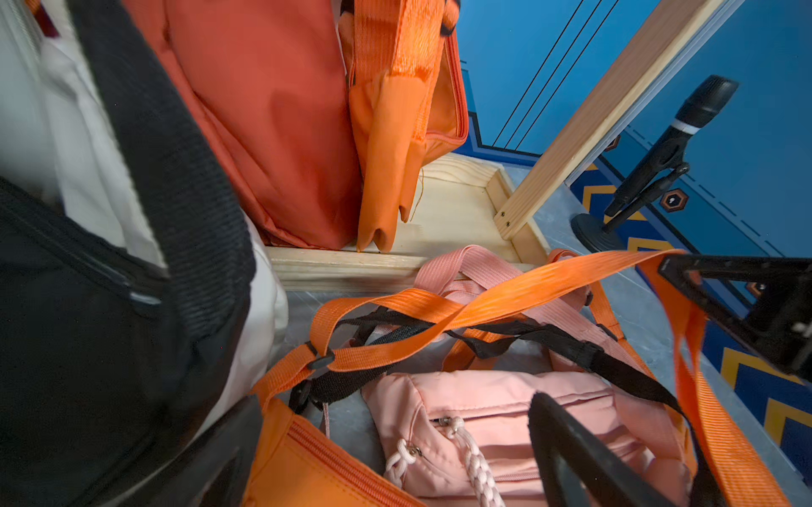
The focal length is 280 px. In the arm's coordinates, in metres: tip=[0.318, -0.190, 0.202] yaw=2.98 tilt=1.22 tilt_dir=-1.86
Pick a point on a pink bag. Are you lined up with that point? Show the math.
Pink bag: at (449, 418)
Spot straight below the gripper: (334, 459)
Offset right in the image ≈ 0.085 m
Offset up in the image ≈ 0.029 m
Image right, in the arm's axes = (cos(yaw), sin(yaw)) = (cos(2.98), sin(2.98)) = (-0.987, 0.161)
Image up, in the arm's axes = (-sin(yaw), cos(yaw)) = (-0.161, -0.987)
Move = offset right × image right + offset up × image up = 0.085 × (-0.987, 0.161) + 0.029 × (-0.161, -0.987) = (-0.089, -0.015) m
Goal = tip + move = (0.318, -0.190) + (-0.089, -0.015) = (0.229, -0.205) m
Distance to move = √((-0.089)² + (-0.015)²) = 0.090 m
Lined up (within 0.02 m)? 0.090 ≥ 0.02, so no
